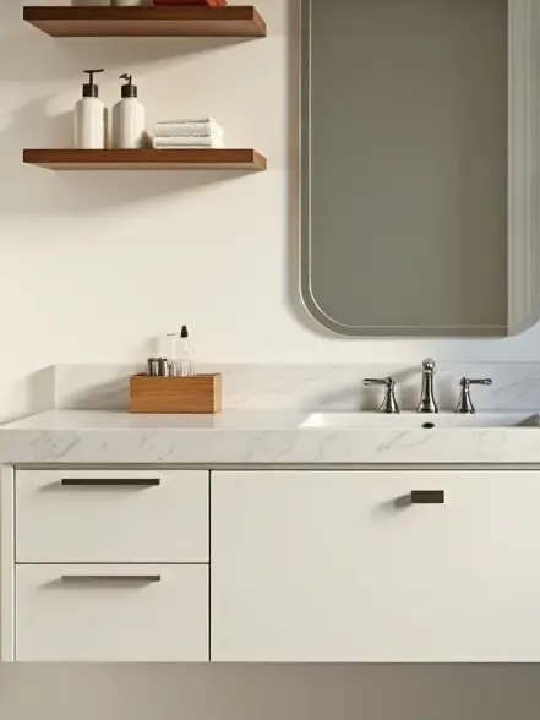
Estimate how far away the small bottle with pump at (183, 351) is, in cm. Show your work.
Endpoints: (183, 324), (183, 376)
Actual size ≈ 12.2 cm
Size in pixels = 376 − 324 = 52 px
Focal length ≈ 1320 px
Distance = focal length × actual size / size in pixels = 1320 × 12.2 / 52 = 309.7 cm
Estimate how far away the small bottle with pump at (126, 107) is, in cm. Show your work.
Endpoints: (126, 74), (126, 149)
Actual size ≈ 17.4 cm
Size in pixels = 149 − 74 = 75 px
Distance = focal length × actual size / size in pixels = 1320 × 17.4 / 75 = 306.2 cm
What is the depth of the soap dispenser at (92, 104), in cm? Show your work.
Endpoints: (90, 69), (90, 150)
Actual size ≈ 18.5 cm
Size in pixels = 150 − 69 = 81 px
Distance = focal length × actual size / size in pixels = 1320 × 18.5 / 81 = 301.5 cm
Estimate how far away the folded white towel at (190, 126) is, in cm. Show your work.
Endpoints: (154, 129), (218, 127)
Actual size ≈ 14.5 cm
Size in pixels = √((218 − 154)² + (129 − 127)²) = 64 px
Distance = focal length × actual size / size in pixels = 1320 × 14.5 / 64 = 299.1 cm
